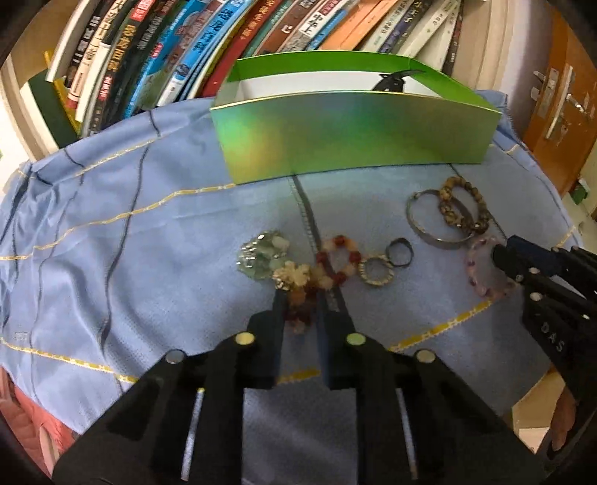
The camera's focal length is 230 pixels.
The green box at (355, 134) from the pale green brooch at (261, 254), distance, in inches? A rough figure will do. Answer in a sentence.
The Euclidean distance from the green box at (355, 134) to the pale green brooch at (261, 254) measures 4 in.
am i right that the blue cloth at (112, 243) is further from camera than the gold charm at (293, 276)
Yes.
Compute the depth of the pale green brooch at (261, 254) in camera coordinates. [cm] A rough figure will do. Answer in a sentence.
In this image, the depth of the pale green brooch at (261, 254) is roughly 14 cm.
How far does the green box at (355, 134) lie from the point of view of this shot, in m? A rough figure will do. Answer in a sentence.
The green box at (355, 134) appears at a camera distance of 0.16 m.
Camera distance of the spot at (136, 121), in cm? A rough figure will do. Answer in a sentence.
The camera is separated from the spot at (136, 121) by 24 cm.
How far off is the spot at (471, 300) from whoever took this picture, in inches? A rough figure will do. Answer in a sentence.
The distance from the camera to the spot at (471, 300) is 5 in.
